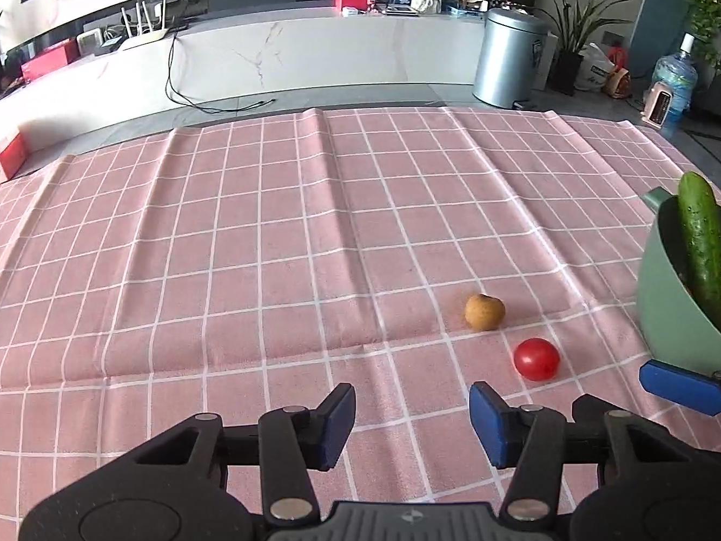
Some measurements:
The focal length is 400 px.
Looking at the frame, which way is the tomato at pixel [536, 358] from the pink checked cloth at pixel [236, 269], up or down? Return JSON. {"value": "down"}
If the tomato at pixel [536, 358] stays put, which way does the pink checked cloth at pixel [236, 269] go to reach it, right or left? Return JSON. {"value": "right"}
From the camera's view, to reach the pink checked cloth at pixel [236, 269], which way must the small brown round fruit at pixel [485, 311] travel horizontally? Return JSON. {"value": "left"}
Given a maximum jaw aperture of 1.2 centimeters, is the small brown round fruit at pixel [485, 311] narrow enough to be grasped between the jaws? Return JSON. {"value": false}
